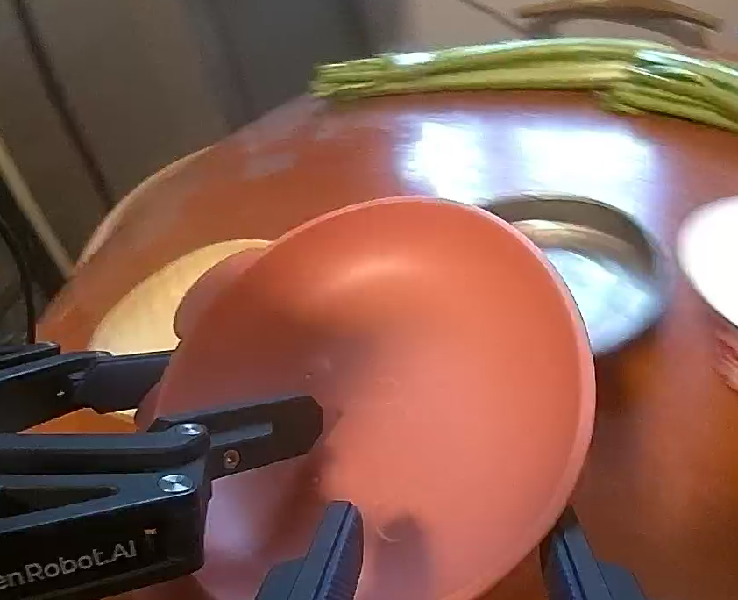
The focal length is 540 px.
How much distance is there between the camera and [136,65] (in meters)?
0.935

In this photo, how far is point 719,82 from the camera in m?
0.352

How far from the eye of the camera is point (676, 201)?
30.6 centimetres

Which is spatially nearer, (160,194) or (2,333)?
(160,194)

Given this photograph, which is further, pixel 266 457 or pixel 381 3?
pixel 381 3

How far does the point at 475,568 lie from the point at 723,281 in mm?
144

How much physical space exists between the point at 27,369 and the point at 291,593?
0.398 feet

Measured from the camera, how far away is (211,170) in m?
0.580

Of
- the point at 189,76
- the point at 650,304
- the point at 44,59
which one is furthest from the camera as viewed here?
the point at 44,59

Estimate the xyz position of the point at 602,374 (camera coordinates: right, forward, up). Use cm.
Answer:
(10.2, 22.1, -3.1)

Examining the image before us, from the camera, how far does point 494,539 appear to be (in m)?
0.117

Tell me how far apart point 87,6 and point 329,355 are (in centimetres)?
109.0

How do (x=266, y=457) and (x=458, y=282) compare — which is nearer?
(x=266, y=457)

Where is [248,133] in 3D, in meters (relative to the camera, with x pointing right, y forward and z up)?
(-0.155, 0.649, 0.210)

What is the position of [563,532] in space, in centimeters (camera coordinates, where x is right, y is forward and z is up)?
(3.8, 9.5, -4.6)

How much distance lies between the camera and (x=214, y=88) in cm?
92.2

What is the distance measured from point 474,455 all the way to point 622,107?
16.25 inches

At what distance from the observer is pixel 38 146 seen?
4.061ft

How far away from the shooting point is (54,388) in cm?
15.8

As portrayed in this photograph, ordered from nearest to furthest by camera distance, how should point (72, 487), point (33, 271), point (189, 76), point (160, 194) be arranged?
point (72, 487) < point (160, 194) < point (189, 76) < point (33, 271)

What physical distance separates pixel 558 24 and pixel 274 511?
1.375 meters

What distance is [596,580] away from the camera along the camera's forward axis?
0.257 ft

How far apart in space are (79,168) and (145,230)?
937 mm
